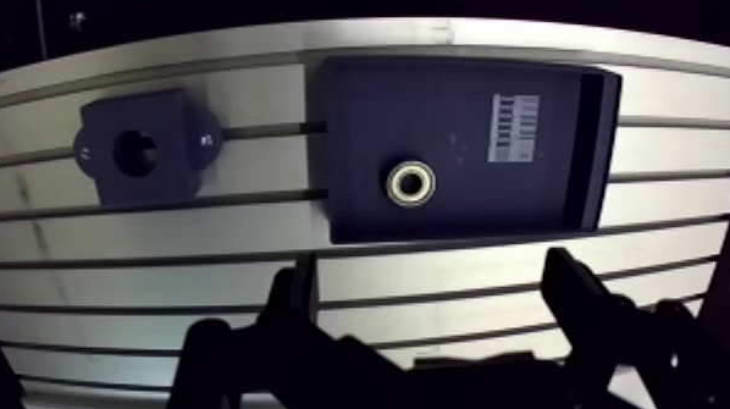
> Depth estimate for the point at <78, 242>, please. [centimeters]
34.0 centimeters.
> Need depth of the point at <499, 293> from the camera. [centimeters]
39.5 centimeters.
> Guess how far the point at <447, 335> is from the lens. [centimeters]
40.6 centimeters.
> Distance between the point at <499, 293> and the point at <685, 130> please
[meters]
0.227 meters.
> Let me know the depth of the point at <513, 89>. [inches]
12.3 inches.
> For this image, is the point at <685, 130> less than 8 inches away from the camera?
No.
